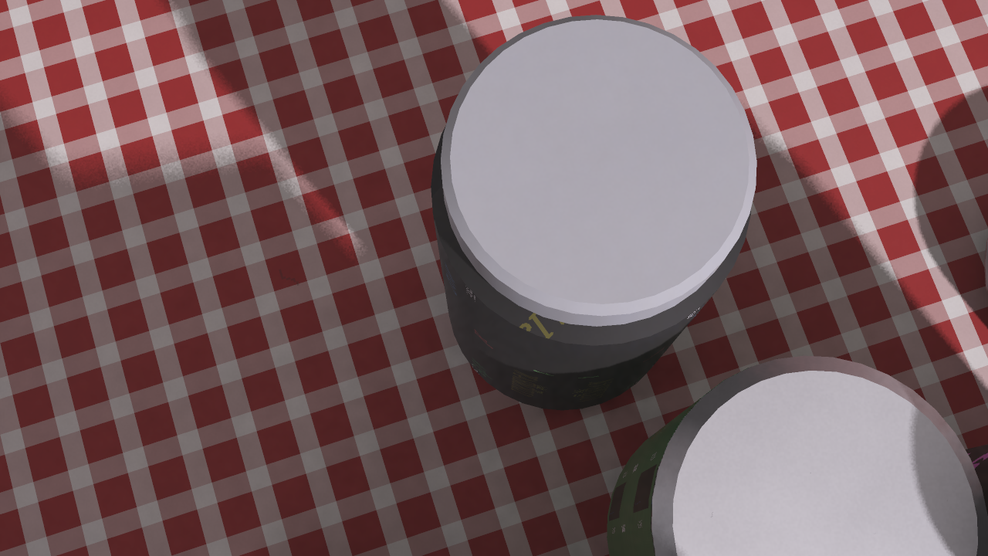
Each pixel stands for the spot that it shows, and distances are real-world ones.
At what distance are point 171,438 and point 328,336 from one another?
0.188 feet

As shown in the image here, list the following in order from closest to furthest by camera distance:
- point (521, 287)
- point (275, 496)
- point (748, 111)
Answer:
point (521, 287)
point (275, 496)
point (748, 111)

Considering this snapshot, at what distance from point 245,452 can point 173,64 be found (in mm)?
132

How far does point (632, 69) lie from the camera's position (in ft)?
0.827

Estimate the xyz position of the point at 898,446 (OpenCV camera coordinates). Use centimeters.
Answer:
(8.9, 3.7, 26.4)

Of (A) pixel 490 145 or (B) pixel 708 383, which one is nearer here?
(A) pixel 490 145

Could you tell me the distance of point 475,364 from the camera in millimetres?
359

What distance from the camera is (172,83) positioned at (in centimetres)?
40.0

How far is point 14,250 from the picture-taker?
38.6 cm

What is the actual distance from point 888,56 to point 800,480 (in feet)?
0.641

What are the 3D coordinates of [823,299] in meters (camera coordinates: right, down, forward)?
(0.105, 0.007, 0.384)

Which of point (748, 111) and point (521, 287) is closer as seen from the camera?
point (521, 287)

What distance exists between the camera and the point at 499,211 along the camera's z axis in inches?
9.64

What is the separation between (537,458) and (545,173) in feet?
0.482

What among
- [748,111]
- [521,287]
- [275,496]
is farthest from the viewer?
[748,111]

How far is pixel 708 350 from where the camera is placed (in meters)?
0.380

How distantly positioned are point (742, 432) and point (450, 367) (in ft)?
0.436

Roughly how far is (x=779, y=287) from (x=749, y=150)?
0.144 meters

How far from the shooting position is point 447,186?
0.811 feet

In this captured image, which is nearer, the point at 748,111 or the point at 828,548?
the point at 828,548

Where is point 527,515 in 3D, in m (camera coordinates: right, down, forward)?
(0.010, 0.073, 0.368)

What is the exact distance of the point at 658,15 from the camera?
1.332 ft

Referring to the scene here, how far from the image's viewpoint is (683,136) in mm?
249
